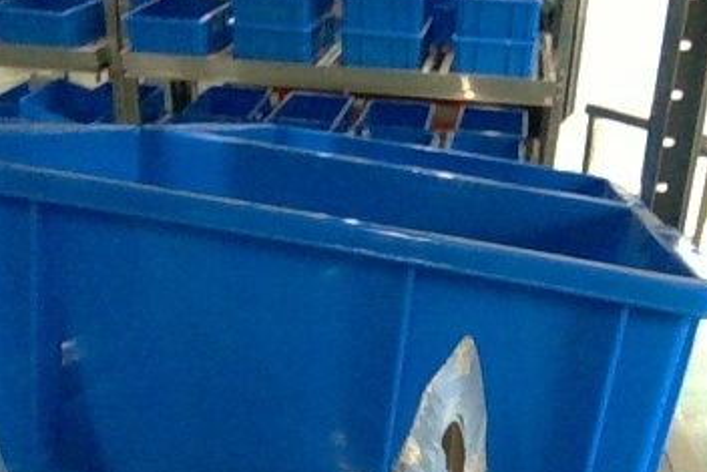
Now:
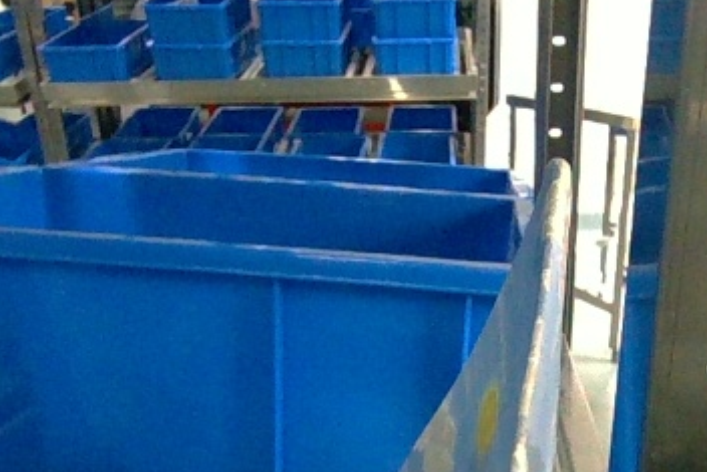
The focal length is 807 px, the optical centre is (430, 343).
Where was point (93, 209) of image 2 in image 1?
[183, 176]
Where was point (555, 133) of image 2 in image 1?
[668, 143]
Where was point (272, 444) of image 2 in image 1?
[379, 446]
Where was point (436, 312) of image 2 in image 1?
[577, 320]
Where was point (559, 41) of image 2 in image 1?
[685, 45]
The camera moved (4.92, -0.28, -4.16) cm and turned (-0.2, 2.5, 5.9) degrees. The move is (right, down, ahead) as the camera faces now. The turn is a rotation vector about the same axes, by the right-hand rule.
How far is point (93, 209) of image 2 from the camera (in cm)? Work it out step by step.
Match in image 1: (183, 176)
Lens distortion: small
Without the rotation = (183, 176) rotated by (0.2, -2.5, -5.9) degrees = (127, 199)
Parallax in x = 127 - 93 = 34 px
Pixels from centre = 127 - 430 = -303 px
Depth = (focal length * move right - pixels from centre * move ahead) / parallax = (807 * 4.92 - (-303) * (-4.16)) / 34 = (3970.44 - 1260.48) / 34 = 2709.96 / 34 = 79.7 cm
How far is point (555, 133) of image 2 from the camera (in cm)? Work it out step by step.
Match in image 1: (668, 143)
Lens distortion: small
Without the rotation = (668, 143) rotated by (0.2, -2.5, -5.9) degrees = (609, 121)
Parallax in x = 609 - 555 = 54 px
Pixels from centre = 609 - 430 = 179 px
Depth = (focal length * move right - pixels from centre * move ahead) / parallax = (807 * 4.92 - 179 * (-4.16)) / 54 = (3970.44 - (-744.64)) / 54 = 4715.08 / 54 = 87.3 cm
